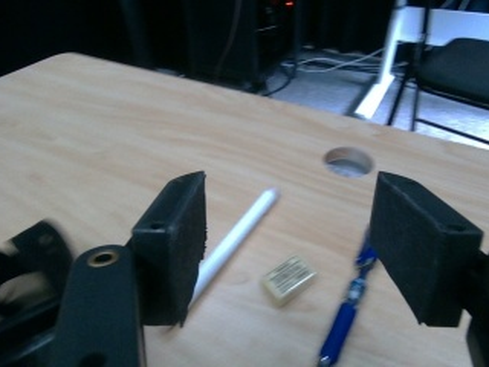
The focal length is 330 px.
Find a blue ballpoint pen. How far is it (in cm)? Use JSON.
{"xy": [349, 311], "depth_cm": 21.1}
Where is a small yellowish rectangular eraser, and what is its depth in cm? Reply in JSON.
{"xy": [288, 279], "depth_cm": 22.7}
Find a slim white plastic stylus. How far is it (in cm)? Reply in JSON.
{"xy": [234, 239], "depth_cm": 25.7}
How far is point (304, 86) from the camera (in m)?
1.73
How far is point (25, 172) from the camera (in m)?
0.34
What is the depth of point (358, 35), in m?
1.90
